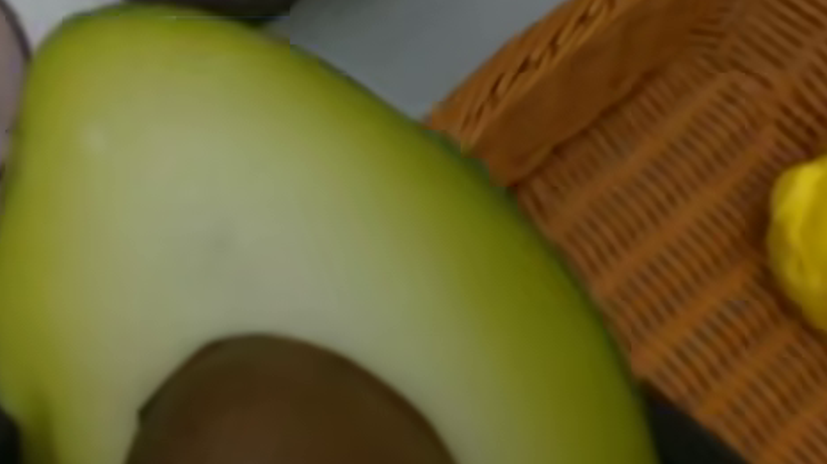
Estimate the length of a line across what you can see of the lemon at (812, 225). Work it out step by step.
True size: about 5.2 cm
Opposite edges: (812, 160), (812, 324)
Apparent size = 324 - 160 = 164 px
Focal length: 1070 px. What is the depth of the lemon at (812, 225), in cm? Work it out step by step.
Distance = focal length * true size / apparent size = 1070 * 5.2 / 164 = 33.9 cm
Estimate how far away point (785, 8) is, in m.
0.36
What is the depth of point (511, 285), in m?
0.09
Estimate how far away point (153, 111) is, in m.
0.09
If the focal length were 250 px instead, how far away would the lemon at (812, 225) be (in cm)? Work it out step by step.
Distance = focal length * true size / apparent size = 250 * 5.2 / 164 = 7.9 cm
